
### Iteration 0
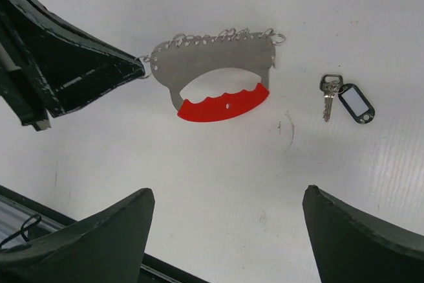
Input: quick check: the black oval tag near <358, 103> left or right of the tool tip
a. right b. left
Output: a
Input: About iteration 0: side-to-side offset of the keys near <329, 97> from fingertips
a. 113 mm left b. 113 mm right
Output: b

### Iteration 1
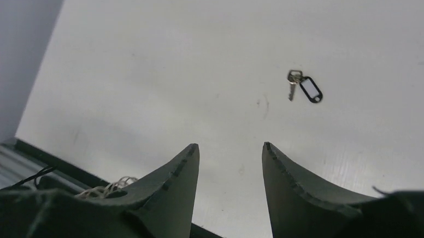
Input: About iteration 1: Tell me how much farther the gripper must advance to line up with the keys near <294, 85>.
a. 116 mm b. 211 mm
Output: b
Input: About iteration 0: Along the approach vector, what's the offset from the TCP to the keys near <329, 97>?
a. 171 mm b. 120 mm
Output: a
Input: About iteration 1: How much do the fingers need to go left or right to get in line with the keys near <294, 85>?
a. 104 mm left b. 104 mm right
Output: b
